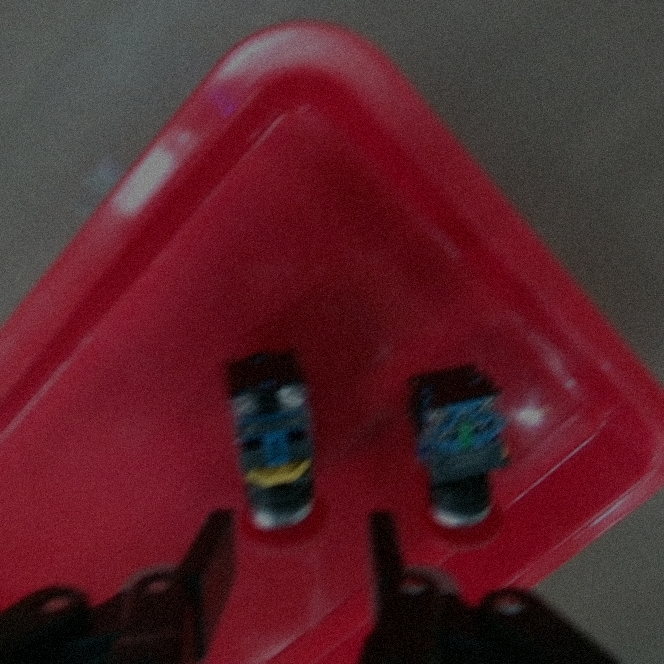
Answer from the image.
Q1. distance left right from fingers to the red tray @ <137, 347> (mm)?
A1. Left by 69 mm.

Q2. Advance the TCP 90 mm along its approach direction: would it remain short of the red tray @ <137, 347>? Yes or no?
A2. No.

